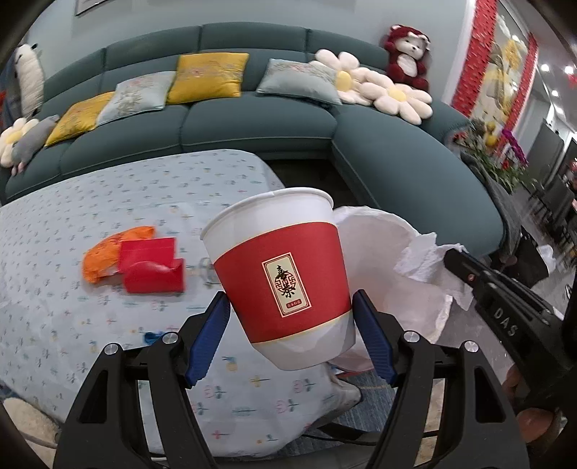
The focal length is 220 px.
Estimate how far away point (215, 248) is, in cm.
11.1
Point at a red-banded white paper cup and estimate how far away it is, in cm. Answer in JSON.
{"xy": [273, 246], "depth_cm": 10.0}
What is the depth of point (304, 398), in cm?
19.0
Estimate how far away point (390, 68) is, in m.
1.230
